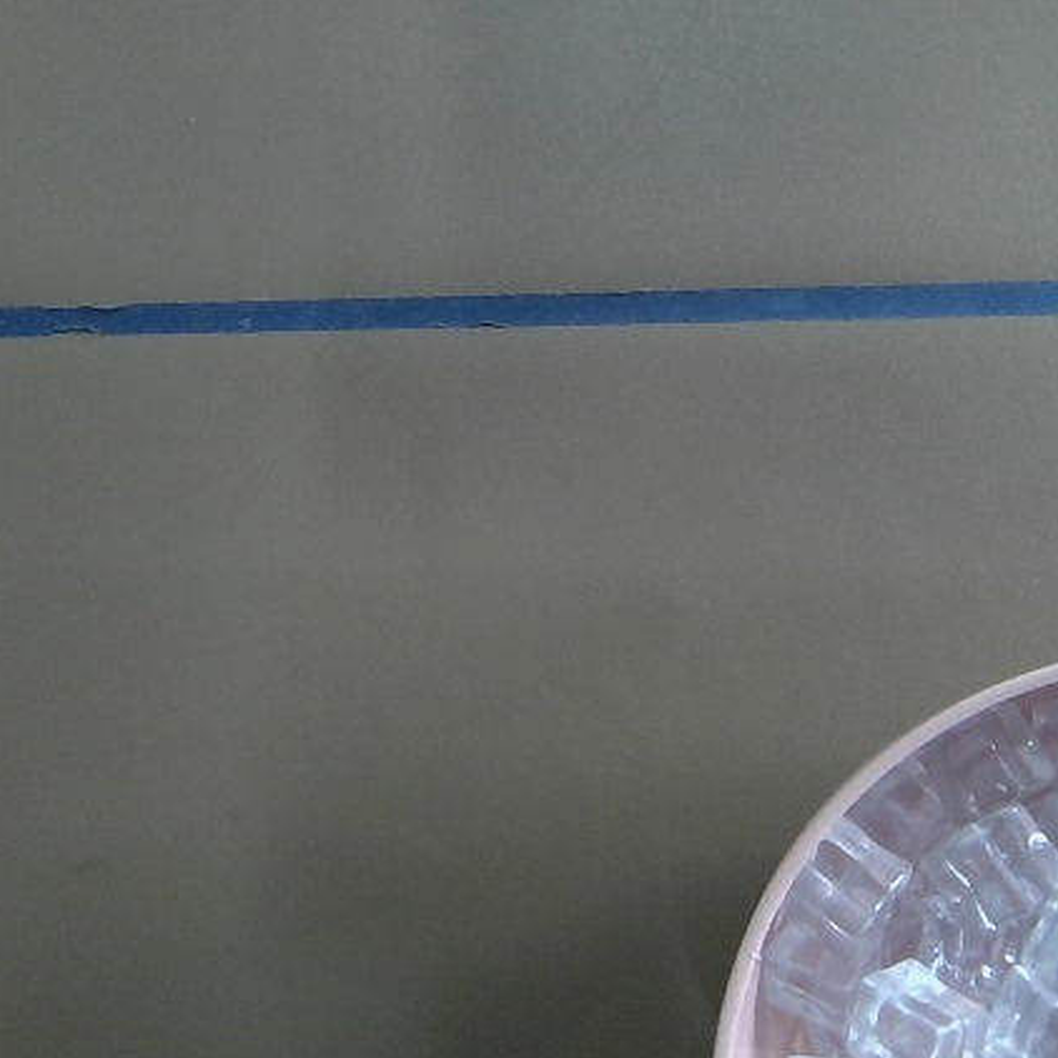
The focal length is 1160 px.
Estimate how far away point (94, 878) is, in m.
0.360
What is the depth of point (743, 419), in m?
0.349
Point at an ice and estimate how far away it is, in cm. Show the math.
Pixel: (916, 1026)
Edge pixels: (852, 1016), (974, 1046)
Size in pixels = sqrt((974 - 852)**2 + (1046 - 1016)**2) = 126 px
Physical size ~ 2.8 cm
Distance = focal length * physical size / size in pixels = 1160 * 2.8 / 126 = 25.8 cm
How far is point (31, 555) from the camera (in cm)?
37.0
